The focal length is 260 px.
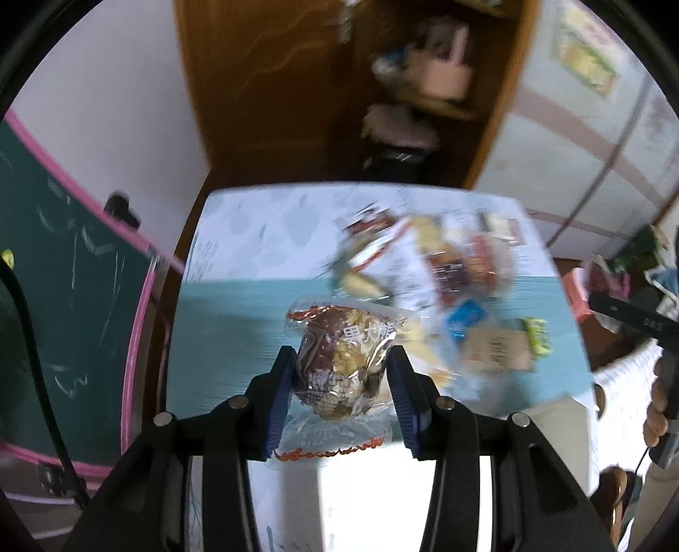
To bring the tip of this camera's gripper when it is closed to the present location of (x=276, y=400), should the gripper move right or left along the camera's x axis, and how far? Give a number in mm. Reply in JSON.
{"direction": "left", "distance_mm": 21}

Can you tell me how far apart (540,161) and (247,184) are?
1598mm

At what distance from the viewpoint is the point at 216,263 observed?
35.6 cm

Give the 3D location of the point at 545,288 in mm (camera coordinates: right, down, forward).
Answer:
(378, 1, 365)

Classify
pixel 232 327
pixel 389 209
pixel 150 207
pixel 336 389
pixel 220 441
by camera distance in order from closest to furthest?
pixel 220 441 < pixel 336 389 < pixel 232 327 < pixel 389 209 < pixel 150 207

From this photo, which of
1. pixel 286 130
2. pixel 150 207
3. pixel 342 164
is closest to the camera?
pixel 150 207

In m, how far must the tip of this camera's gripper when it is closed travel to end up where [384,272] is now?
0.18

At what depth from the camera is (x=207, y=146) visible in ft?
4.12

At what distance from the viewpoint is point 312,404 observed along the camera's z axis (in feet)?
0.35

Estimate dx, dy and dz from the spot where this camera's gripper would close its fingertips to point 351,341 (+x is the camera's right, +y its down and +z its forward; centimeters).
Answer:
(0.6, -1.3, -2.5)

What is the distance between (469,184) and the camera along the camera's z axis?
83.8 cm

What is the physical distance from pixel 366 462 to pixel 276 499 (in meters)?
0.11

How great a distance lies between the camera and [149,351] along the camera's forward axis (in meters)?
0.80

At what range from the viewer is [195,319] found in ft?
1.02

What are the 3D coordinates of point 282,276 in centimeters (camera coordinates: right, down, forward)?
(-7.5, -1.5, 35.1)

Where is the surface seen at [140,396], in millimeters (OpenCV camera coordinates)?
(-737, 405, 706)

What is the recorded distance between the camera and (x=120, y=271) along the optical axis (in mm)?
403

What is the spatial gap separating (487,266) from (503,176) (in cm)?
78.0

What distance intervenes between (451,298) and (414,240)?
0.322 feet

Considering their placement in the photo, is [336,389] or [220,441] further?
[336,389]

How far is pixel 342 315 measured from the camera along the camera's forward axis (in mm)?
112

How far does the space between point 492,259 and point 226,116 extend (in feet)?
4.75

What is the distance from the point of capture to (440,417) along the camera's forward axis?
0.228 feet

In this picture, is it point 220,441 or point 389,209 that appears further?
point 389,209

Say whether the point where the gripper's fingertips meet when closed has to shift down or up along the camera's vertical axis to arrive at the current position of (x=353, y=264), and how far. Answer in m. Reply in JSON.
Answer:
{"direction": "up", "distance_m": 0.062}

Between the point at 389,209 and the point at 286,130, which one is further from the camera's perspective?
the point at 286,130

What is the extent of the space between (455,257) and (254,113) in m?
1.34
